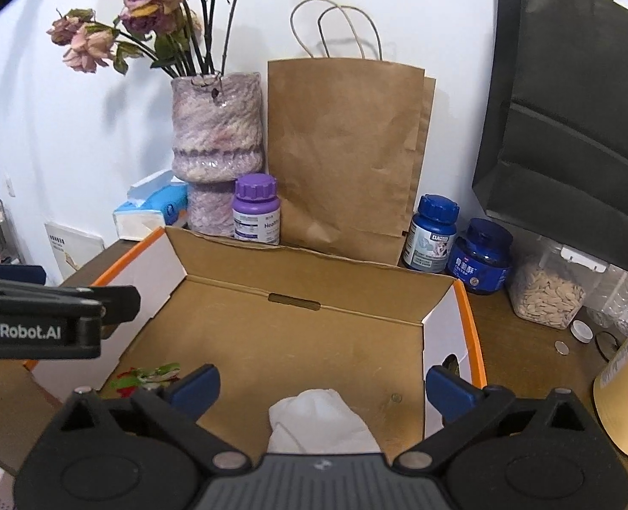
between the cardboard box at (306,326) and the point at (387,396) which is further from camera

The cardboard box at (306,326).

Need the camera-distance difference: the point at (423,67) minus the white cloth at (323,420). Measure in cm.

13.3cm.

Distance of the point at (233,439) from the lens, in cm?

20.3cm.

What's the depth of the point at (340,146) in this frame, in cm?

36.2cm.

How far is the cardboard box at (306,326) located from the white cloth at (323,420), in cm?

11.4cm.

Could you figure out which of the point at (264,158) and the point at (574,259) is farther away?

The point at (264,158).

Let me know whether the point at (124,177) is farther from the camera than 27cm. Return a boolean.

True

Please estimate how far the point at (264,158) lies from the point at (423,67). Measure in cm.

25.4cm.

